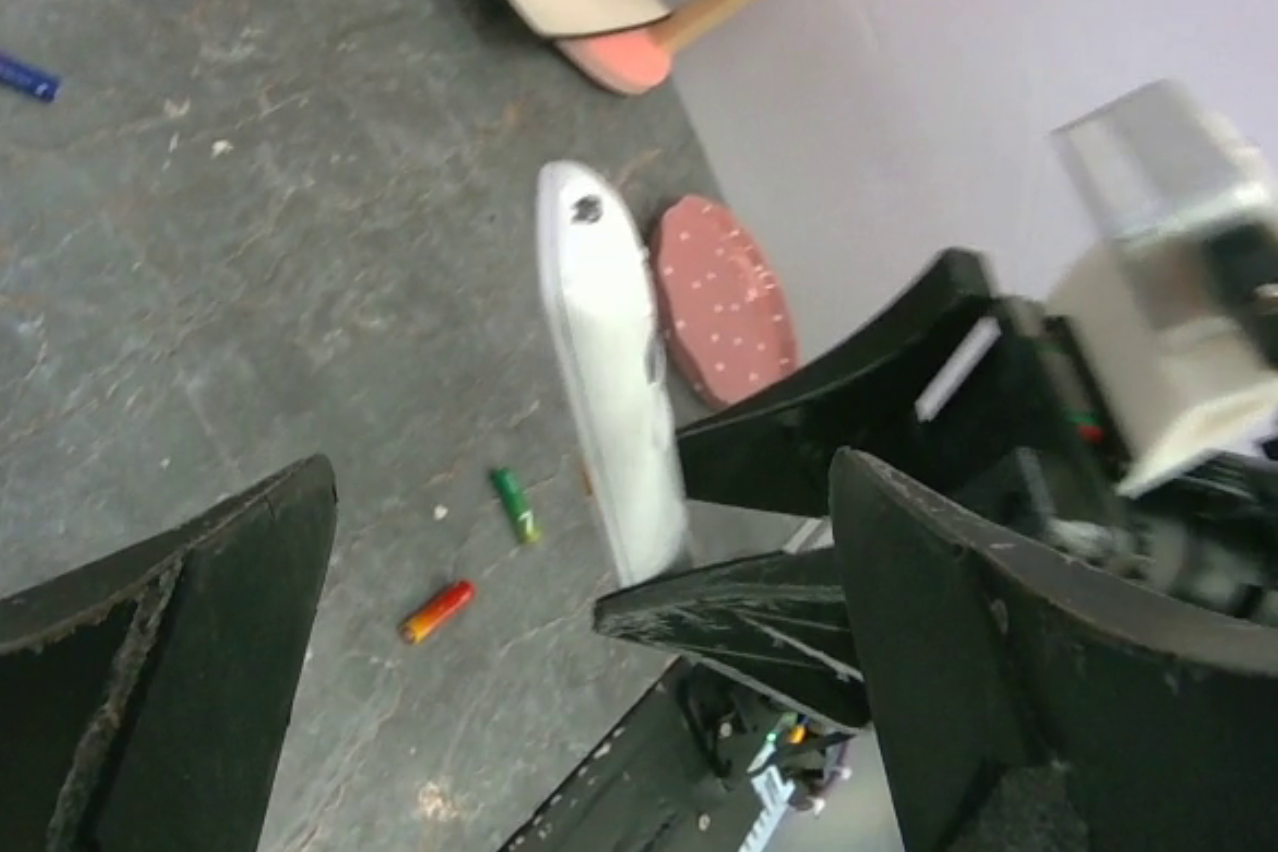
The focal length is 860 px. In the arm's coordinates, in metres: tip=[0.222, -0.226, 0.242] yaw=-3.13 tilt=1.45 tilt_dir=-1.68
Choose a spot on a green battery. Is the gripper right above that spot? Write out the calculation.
Green battery: pixel (514, 497)
Going straight down, the gripper lands at: (79, 665)
Error right in the picture ≈ 0.188 m
Error up in the picture ≈ 0.114 m
Picture right, in the arm's axes = (cos(yaw), sin(yaw)) = (cos(-3.13), sin(-3.13)) = (-1.000, -0.012)
Picture up, in the arm's axes = (-sin(yaw), cos(yaw)) = (0.012, -1.000)
Move = error right × picture right + error up × picture up = 0.188 × (-1.000, -0.012) + 0.114 × (0.012, -1.000) = (-0.187, -0.116) m
Target = tip + move = (0.222, -0.226) + (-0.187, -0.116) = (0.035, -0.342) m
Distance to move = √((-0.187)² + (-0.116)²) = 0.220 m
Lined up (within 0.02 m)? 0.220 ≥ 0.02, so no
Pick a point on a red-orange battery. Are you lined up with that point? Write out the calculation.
Red-orange battery: pixel (451, 599)
Going straight down, the gripper lands at: (79, 665)
Error right in the picture ≈ 0.150 m
Error up in the picture ≈ 0.050 m
Picture right, in the arm's axes = (cos(yaw), sin(yaw)) = (cos(-3.13), sin(-3.13)) = (-1.000, -0.012)
Picture up, in the arm's axes = (-sin(yaw), cos(yaw)) = (0.012, -1.000)
Move = error right × picture right + error up × picture up = 0.150 × (-1.000, -0.012) + 0.050 × (0.012, -1.000) = (-0.149, -0.052) m
Target = tip + move = (0.222, -0.226) + (-0.149, -0.052) = (0.073, -0.278) m
Distance to move = √((-0.149)² + (-0.052)²) = 0.158 m
Lined up (within 0.02 m)? 0.158 ≥ 0.02, so no
